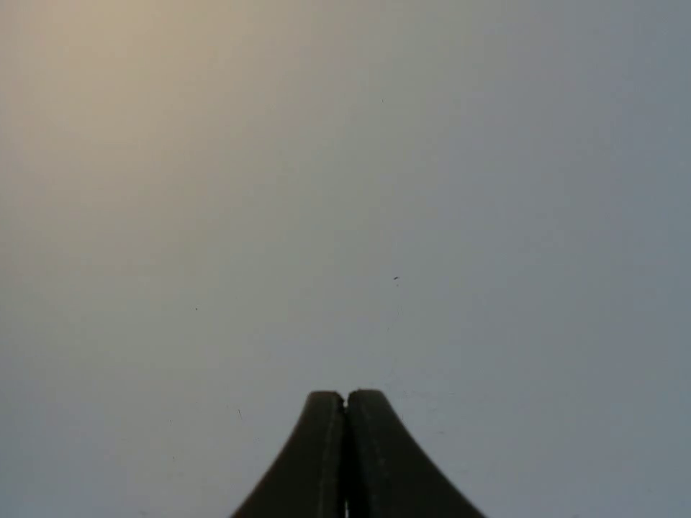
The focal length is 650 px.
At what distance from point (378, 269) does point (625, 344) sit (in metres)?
0.223

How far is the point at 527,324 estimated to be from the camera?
581mm

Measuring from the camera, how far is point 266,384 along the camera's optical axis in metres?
0.692

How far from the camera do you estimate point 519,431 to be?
1.951ft

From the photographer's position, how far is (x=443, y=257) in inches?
23.72

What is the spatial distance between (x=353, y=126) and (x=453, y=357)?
9.30 inches

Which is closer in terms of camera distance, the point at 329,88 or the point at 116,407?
the point at 329,88

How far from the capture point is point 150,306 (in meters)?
0.738

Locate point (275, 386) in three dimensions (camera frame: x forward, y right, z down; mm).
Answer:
(689, -75, 136)

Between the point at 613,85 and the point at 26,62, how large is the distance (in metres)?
0.639

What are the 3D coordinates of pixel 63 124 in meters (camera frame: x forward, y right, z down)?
(0.754, -0.327, -0.156)

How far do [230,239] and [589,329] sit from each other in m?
0.360

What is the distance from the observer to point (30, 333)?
2.666 ft

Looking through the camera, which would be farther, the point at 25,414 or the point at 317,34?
the point at 25,414

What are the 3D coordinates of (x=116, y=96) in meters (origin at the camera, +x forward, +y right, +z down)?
(0.722, -0.253, -0.180)

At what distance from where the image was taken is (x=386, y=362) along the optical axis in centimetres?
63.5

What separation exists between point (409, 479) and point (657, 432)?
1.791 ft

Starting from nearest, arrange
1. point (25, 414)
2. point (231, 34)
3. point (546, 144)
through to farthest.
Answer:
1. point (546, 144)
2. point (231, 34)
3. point (25, 414)

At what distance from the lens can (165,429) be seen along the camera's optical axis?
0.754m

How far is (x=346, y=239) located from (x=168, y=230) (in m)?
0.212

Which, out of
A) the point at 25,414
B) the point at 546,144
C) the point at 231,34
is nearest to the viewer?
the point at 546,144

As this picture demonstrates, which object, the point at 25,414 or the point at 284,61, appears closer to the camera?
the point at 284,61

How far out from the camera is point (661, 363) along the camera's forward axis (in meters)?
0.546
